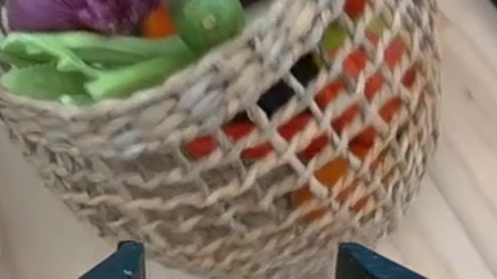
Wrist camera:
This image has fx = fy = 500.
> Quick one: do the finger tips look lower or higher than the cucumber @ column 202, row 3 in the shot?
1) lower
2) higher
1)
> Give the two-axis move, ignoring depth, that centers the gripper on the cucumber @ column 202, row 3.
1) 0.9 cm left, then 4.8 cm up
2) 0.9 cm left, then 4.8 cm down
1)
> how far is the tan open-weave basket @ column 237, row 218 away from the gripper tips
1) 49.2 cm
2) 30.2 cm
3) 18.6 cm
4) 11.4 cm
3)
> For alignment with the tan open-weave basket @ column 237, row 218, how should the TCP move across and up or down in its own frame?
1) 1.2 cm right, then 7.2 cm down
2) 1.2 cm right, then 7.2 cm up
1)
